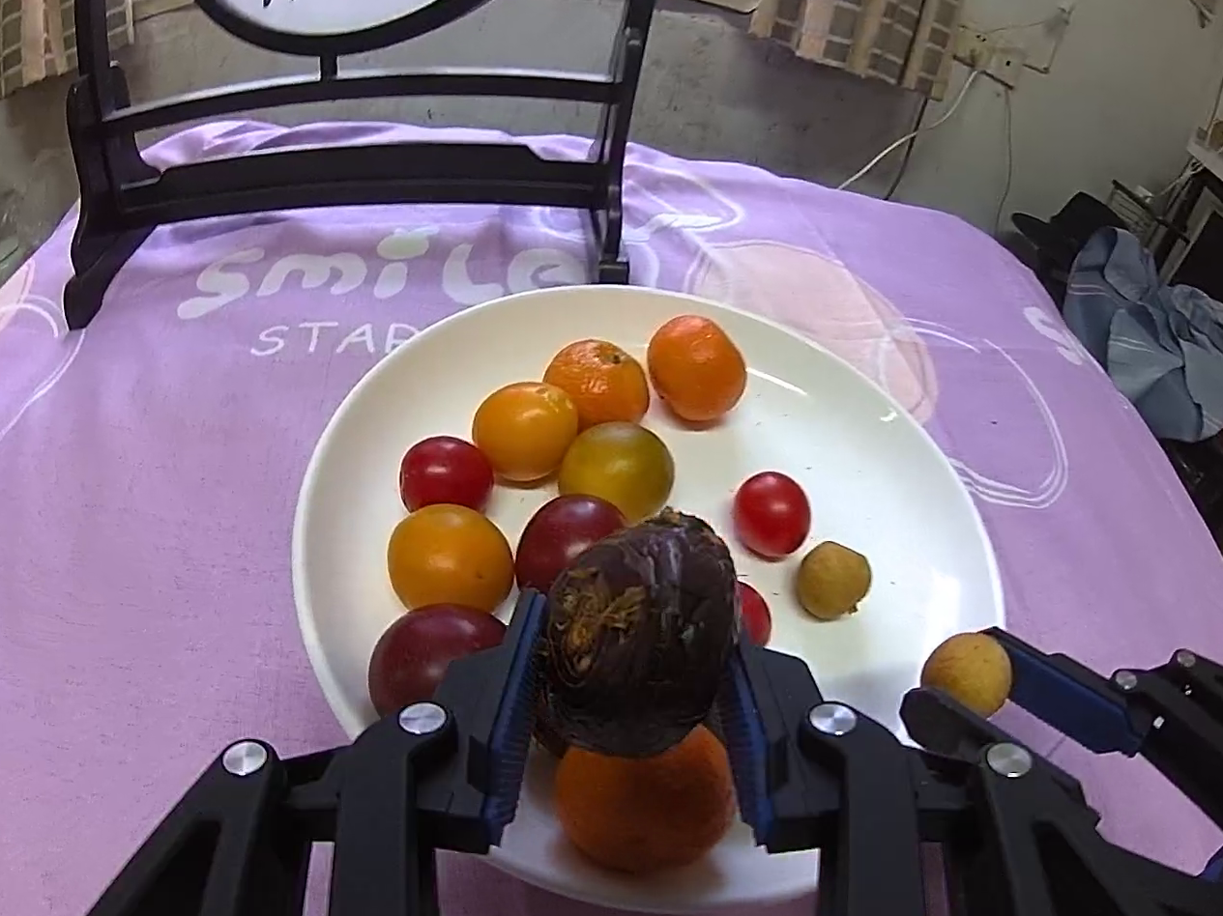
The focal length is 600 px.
Is the width of the dark wrinkled fruit at (639, 643) under 2 cm? Answer yes or no.
Answer:
no
To reach the white plate at (924, 493), does the dark wrinkled fruit at (639, 643) need to go left or right, judging by the image?
Answer:
right
Answer down or up: on screen, which way is the dark wrinkled fruit at (639, 643) from the white plate at (924, 493)?
Answer:
down
hey, quick one: if someone slid the dark wrinkled fruit at (639, 643) over to the white plate at (924, 493), would it be getting closer to the camera or farther from it?
Answer:
farther
